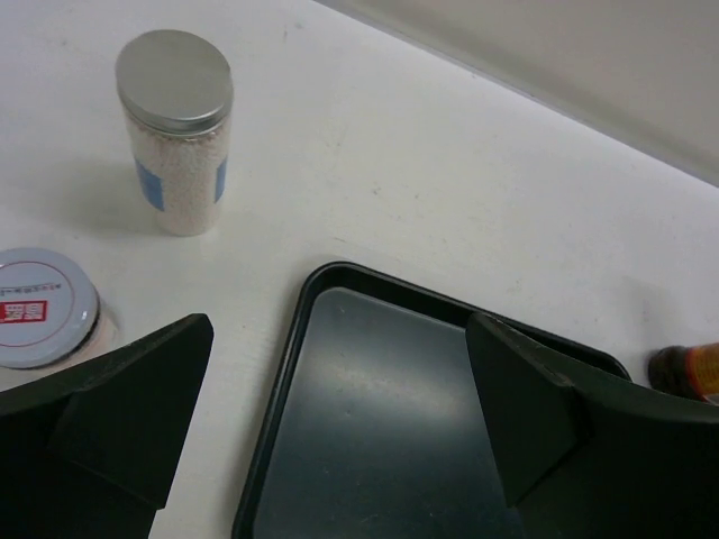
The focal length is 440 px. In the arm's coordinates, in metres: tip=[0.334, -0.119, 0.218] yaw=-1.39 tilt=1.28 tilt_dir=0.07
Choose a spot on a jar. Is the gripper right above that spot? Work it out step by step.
Jar: at (173, 78)
Going straight down, the gripper lands at: (249, 392)
Offset right in the picture ≈ -0.072 m
Offset up in the picture ≈ 0.139 m
Picture right, in the arm's axes = (cos(yaw), sin(yaw)) = (cos(-1.39), sin(-1.39)) = (0.180, -0.984)
Picture up, in the arm's axes = (-sin(yaw), cos(yaw)) = (0.984, 0.180)
Move = offset right × picture right + offset up × picture up = -0.072 × (0.180, -0.984) + 0.139 × (0.984, 0.180) = (0.124, 0.096) m
Goal = tip + move = (0.334, -0.119) + (0.124, 0.096) = (0.458, -0.023) m
Distance to move = √(0.124² + 0.096²) = 0.157 m
Lined up (within 0.02 m)? 0.157 ≥ 0.02, so no
